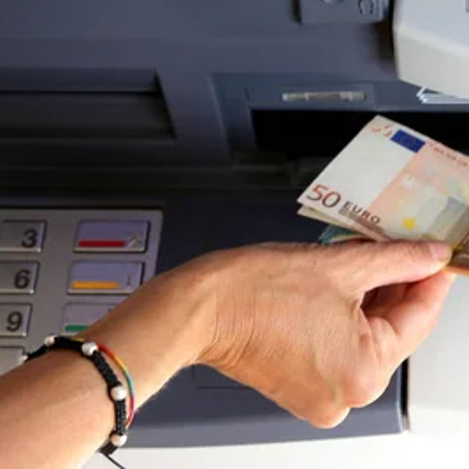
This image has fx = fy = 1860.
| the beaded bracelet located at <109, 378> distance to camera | 79.3 cm. |
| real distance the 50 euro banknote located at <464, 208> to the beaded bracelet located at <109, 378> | 19.4 cm. |
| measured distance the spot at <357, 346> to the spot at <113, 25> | 18.3 cm. |
